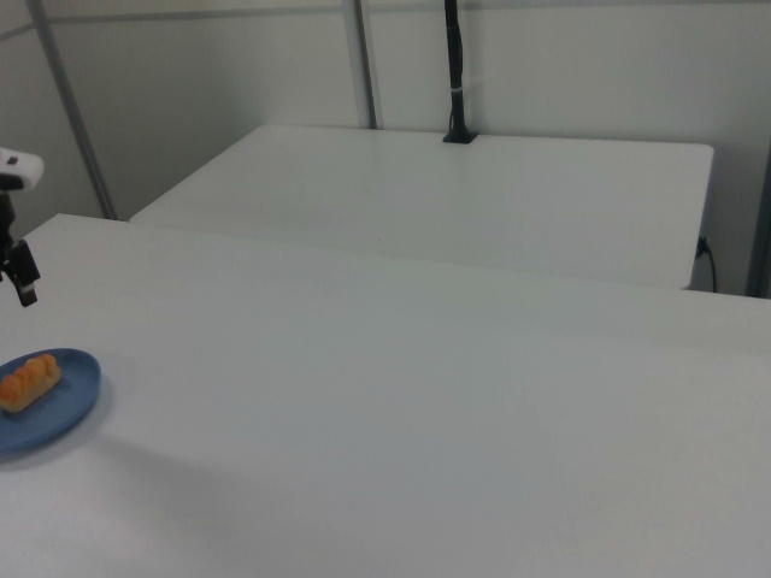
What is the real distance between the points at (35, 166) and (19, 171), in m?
0.027
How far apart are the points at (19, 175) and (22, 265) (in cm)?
12.5
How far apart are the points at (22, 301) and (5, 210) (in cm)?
13.2
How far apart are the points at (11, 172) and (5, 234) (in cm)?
9.7
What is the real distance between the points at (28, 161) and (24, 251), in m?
0.119
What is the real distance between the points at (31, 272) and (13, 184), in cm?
12.8
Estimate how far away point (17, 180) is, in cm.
93.7
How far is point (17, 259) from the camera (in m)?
0.976
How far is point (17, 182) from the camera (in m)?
0.939
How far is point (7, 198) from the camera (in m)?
0.985
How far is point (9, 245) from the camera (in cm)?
97.4
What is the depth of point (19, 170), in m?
0.940
